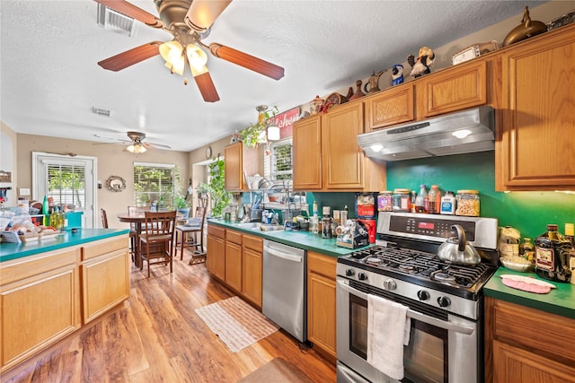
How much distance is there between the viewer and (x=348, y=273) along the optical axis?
167 centimetres

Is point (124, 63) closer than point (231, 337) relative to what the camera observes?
Yes

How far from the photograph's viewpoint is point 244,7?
1.53 m

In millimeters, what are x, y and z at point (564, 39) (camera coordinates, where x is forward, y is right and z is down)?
(1197, 1364, -752)

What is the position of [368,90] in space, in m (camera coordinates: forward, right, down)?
(2.21, 0.74, -0.92)

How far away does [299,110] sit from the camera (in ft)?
10.5

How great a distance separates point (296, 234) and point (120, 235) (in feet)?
6.51

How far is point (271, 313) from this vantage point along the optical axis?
95.9 inches

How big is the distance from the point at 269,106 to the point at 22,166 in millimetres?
5027

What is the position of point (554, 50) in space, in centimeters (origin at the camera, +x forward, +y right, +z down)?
(122, 135, -71)

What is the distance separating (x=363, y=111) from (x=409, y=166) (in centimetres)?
61

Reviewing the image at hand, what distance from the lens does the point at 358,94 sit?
218 cm

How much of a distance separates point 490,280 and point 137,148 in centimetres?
526

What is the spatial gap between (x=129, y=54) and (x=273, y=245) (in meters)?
1.86

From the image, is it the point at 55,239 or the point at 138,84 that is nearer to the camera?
the point at 55,239

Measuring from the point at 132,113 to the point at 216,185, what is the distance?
5.50 ft

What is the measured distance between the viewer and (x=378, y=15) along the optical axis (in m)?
1.62

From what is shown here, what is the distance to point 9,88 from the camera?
105 inches

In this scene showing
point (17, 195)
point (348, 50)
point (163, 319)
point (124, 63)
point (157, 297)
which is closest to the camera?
point (124, 63)

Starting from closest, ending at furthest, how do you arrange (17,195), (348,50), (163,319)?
1. (348,50)
2. (163,319)
3. (17,195)

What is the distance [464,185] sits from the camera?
5.74 ft

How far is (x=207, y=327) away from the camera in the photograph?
2.42 meters

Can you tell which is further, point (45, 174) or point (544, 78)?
point (45, 174)
